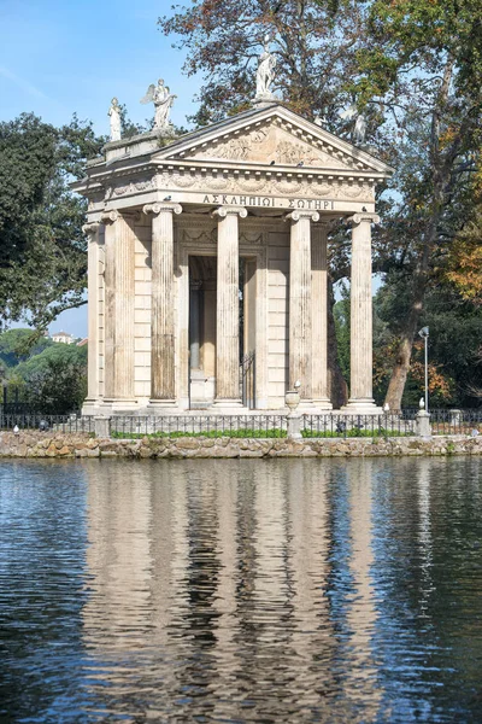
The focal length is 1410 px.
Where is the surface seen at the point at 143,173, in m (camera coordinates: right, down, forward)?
(-3.81, -7.40, 55.34)

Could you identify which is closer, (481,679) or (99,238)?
(481,679)

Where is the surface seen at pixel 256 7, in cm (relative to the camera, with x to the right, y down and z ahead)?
(74, -1742, 6944)

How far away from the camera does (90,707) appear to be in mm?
13773

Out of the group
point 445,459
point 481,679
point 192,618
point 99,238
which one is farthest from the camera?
point 99,238

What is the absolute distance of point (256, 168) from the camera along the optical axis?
183ft

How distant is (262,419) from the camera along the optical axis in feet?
181

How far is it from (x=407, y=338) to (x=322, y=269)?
26.1ft

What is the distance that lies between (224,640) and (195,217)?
43744mm

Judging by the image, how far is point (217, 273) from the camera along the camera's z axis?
57.4 meters

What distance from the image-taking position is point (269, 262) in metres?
60.8

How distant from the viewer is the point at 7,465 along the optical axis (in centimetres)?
4525

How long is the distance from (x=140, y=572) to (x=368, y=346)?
38.3 metres

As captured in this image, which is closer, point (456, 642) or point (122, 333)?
point (456, 642)

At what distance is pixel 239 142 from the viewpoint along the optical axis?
5606cm

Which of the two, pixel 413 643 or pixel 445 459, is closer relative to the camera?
pixel 413 643

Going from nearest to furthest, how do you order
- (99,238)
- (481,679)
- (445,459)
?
(481,679), (445,459), (99,238)

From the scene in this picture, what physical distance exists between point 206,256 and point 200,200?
20.9 ft

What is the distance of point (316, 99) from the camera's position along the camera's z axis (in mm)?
69250

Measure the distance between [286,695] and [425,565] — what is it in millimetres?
8578

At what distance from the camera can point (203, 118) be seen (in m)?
74.4

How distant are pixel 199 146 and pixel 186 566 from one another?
114 feet

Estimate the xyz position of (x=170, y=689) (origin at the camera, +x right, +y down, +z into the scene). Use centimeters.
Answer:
(-72, 334, 1439)
